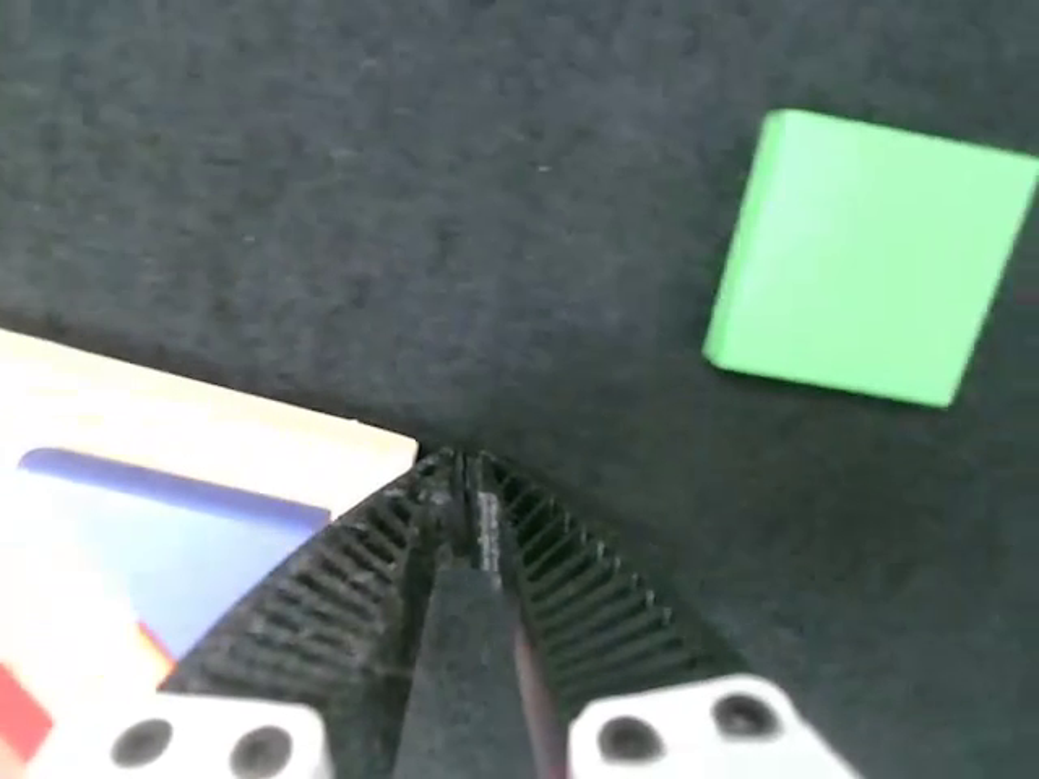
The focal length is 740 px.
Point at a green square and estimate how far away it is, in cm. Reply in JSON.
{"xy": [861, 262], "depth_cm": 10.2}
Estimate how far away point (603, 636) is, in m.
0.089
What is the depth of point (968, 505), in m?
0.124
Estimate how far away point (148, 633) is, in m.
0.123
